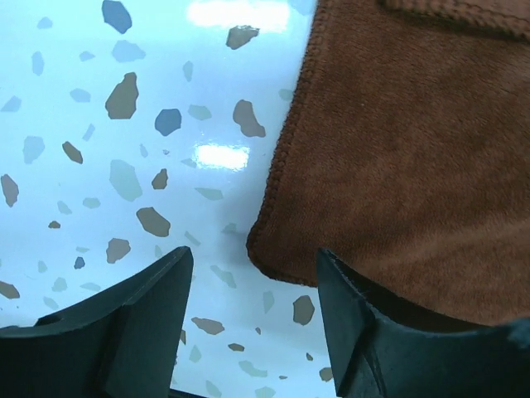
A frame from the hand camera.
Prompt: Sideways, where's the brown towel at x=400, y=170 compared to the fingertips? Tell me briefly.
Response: Around 6.7cm to the right.

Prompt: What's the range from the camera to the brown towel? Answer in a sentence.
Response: It's roughly 14.5cm from the lens.

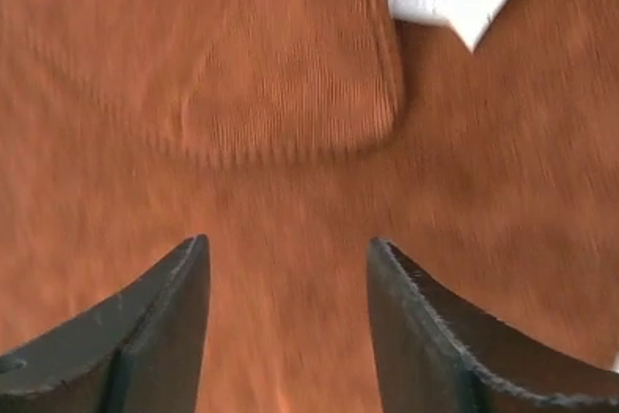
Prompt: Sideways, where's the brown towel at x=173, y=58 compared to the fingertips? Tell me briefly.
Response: Around 4.0cm to the left.

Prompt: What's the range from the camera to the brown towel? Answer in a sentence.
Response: It's roughly 21.3cm from the lens.

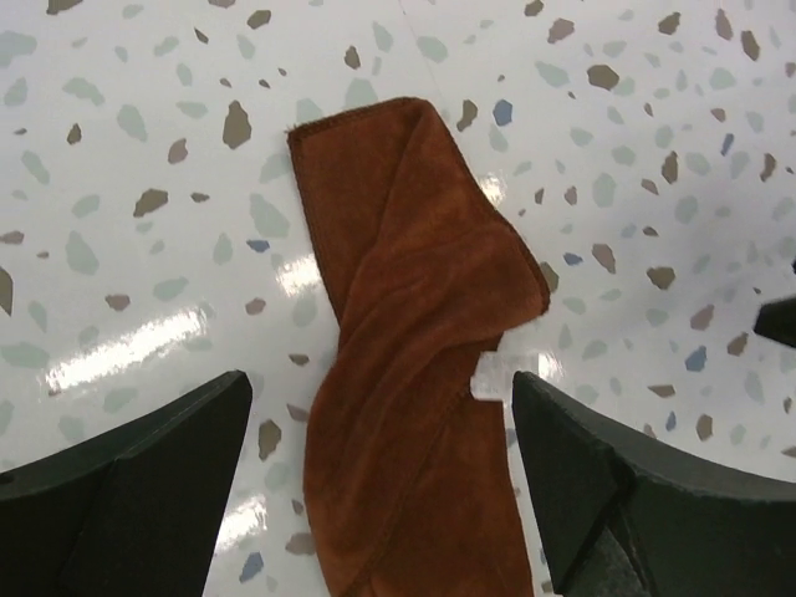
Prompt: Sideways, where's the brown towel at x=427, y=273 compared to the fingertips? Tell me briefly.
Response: Around 1.9cm to the right.

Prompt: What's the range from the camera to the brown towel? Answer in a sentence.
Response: It's roughly 24.3cm from the lens.

